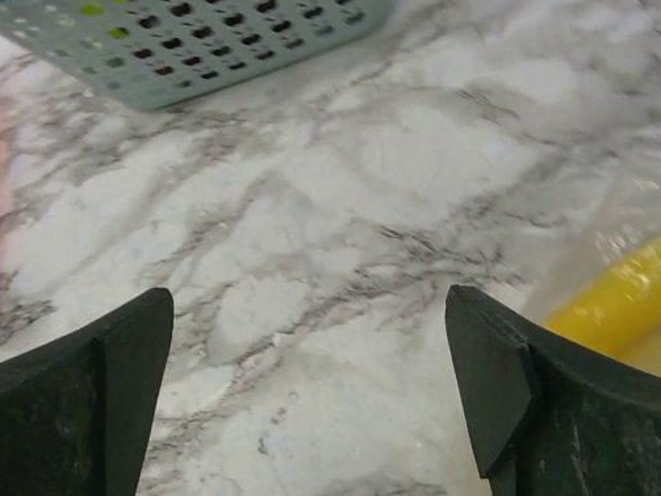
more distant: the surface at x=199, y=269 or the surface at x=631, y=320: the surface at x=199, y=269
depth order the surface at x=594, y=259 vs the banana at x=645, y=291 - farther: the surface at x=594, y=259
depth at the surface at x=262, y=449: 31.9 centimeters
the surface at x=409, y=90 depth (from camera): 34.3 centimeters
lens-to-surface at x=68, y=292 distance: 39.6 centimeters
